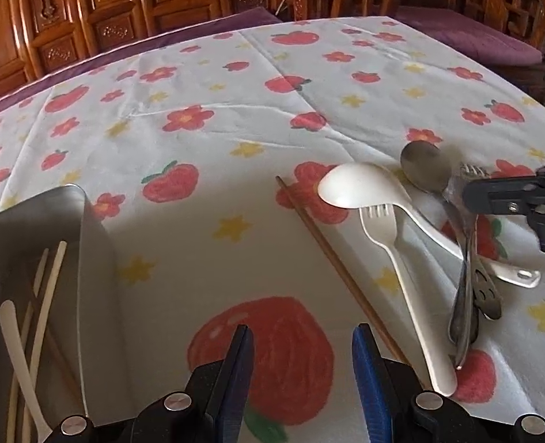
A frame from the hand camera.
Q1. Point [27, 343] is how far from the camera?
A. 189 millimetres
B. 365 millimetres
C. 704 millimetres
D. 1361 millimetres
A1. A. 189 millimetres

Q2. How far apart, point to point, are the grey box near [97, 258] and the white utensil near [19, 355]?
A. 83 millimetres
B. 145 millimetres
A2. A. 83 millimetres

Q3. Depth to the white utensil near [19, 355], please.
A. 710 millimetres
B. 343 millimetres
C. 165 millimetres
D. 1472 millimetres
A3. C. 165 millimetres

